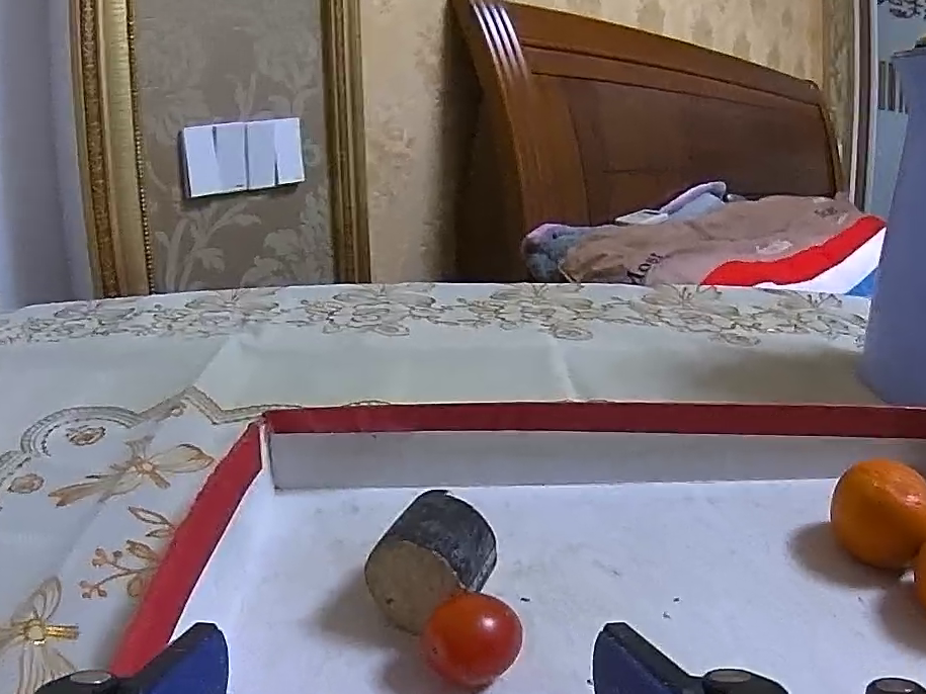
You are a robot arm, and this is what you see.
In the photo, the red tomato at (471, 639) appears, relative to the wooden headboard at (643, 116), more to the left.
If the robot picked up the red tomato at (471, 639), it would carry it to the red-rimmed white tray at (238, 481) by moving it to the left in the frame.
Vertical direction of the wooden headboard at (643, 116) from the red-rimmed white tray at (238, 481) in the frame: up
